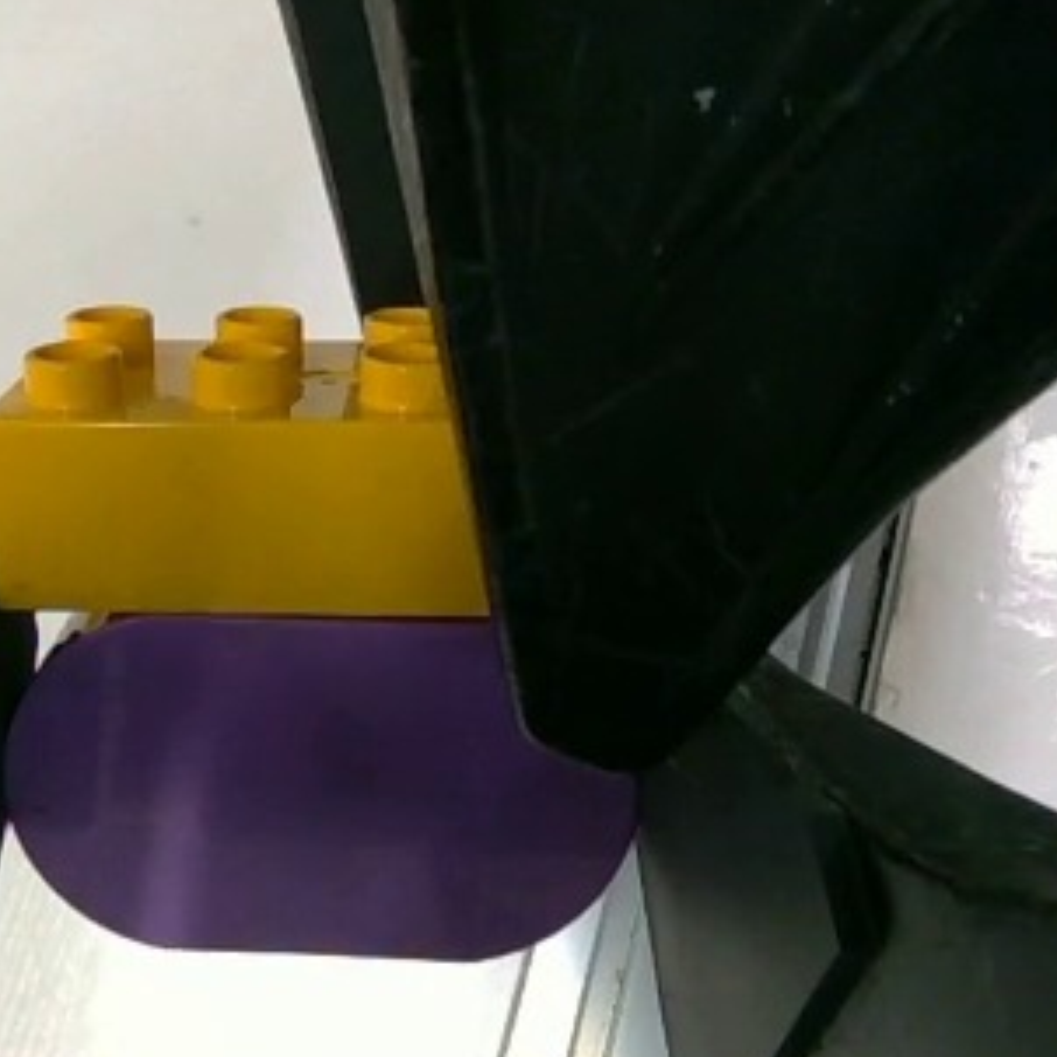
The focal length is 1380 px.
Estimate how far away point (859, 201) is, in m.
0.080
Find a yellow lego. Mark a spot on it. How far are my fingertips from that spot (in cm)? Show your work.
Where the fingertips would meet: at (321, 601), depth ≈ 14.9 cm
Yellow lego: at (250, 470), depth ≈ 12.9 cm
Forward = object depth - fingertip depth = 12.9 - 14.9 = -2.0 cm
Right of the fingertips ≈ -0.6 cm
Down from the fingertips ≈ -1.4 cm
Straight-line distance = sqrt(forward^2 + right^2 + down^2) = sqrt((-2.0)^2 + (-0.6)^2 + (-1.4)^2) = 2.5 cm
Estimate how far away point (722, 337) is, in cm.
8.7
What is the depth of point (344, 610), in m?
0.132
